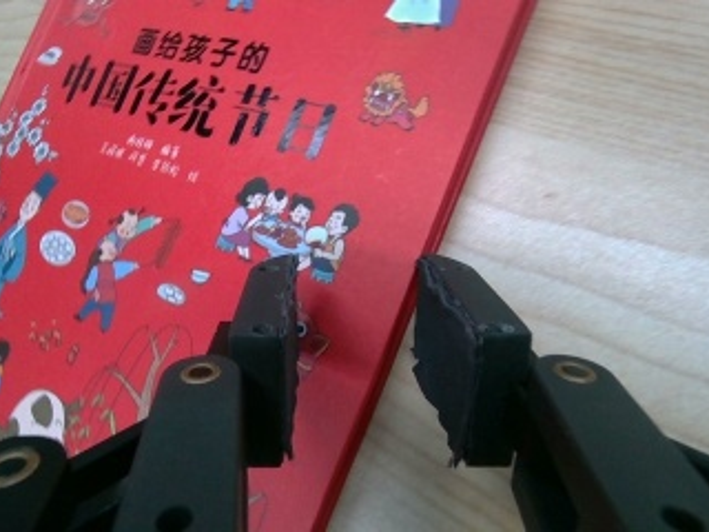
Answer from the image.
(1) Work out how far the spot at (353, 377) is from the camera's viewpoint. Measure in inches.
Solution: 4.2 inches
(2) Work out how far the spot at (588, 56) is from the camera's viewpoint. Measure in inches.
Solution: 4.6 inches
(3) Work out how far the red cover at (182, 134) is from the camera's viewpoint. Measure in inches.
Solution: 6.3 inches
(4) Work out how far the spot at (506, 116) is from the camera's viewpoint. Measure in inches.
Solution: 4.8 inches
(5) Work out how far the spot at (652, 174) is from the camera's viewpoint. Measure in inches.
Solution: 4.2 inches
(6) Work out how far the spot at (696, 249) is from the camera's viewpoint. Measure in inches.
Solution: 4.0 inches
